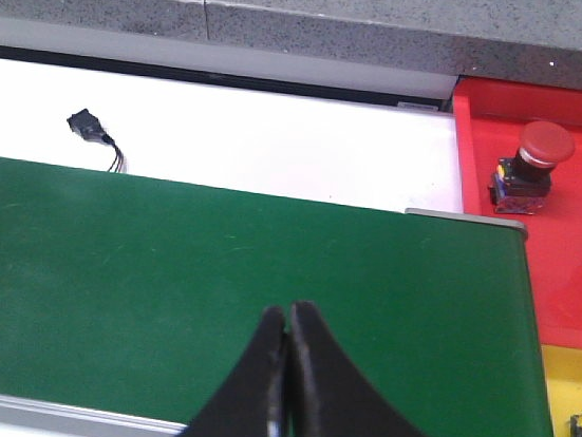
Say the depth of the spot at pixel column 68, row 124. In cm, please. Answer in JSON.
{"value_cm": 45.9}
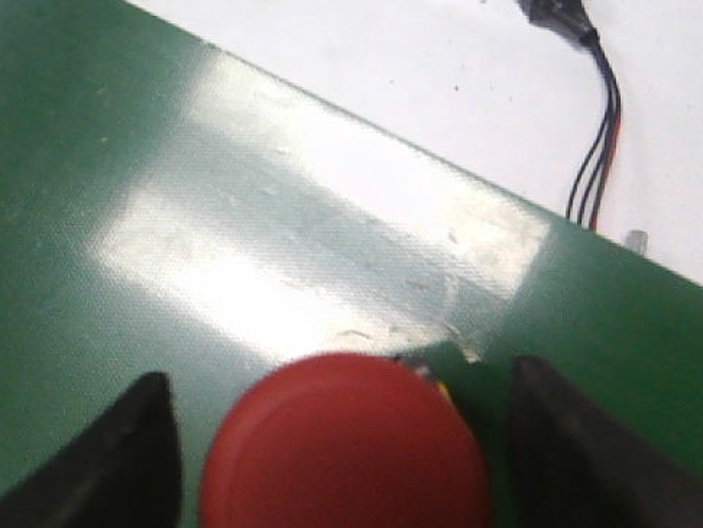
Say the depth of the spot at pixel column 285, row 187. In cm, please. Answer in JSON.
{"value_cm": 16.9}
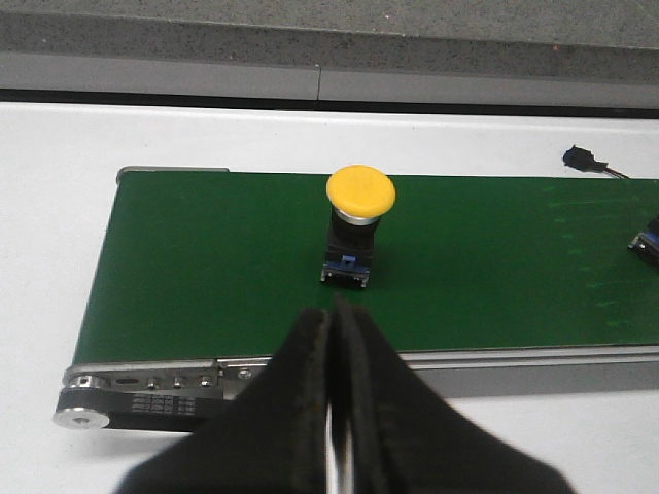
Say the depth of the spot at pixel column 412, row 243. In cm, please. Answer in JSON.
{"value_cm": 35.7}
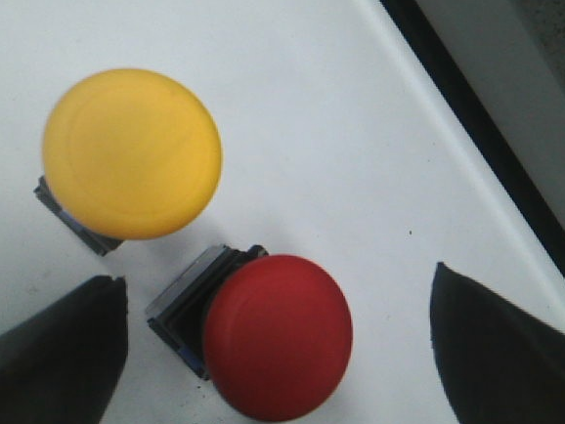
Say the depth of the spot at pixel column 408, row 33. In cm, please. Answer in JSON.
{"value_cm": 23.7}
